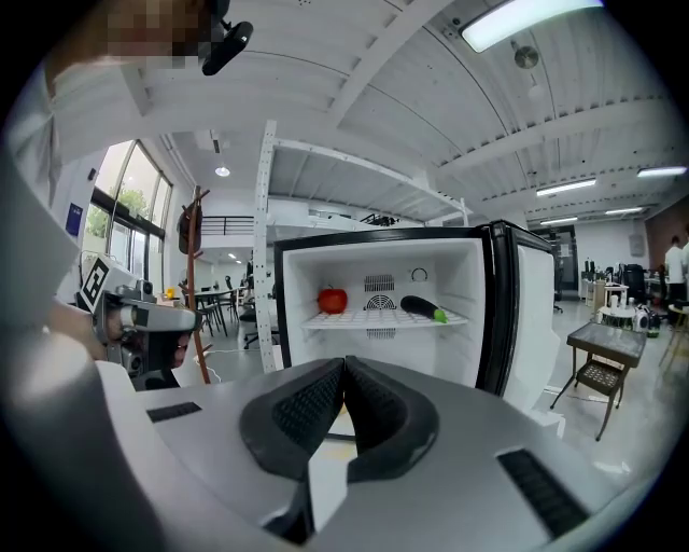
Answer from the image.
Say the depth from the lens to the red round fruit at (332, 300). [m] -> 0.438 metres.
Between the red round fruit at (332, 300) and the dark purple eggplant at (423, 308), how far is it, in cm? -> My estimate is 23.5 centimetres.
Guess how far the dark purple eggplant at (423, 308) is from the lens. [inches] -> 14.2 inches or so.
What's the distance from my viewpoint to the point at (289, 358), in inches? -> It's about 12.1 inches away.
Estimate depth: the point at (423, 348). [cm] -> Depth: 45.5 centimetres.
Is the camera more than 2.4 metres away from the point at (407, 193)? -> Nope.
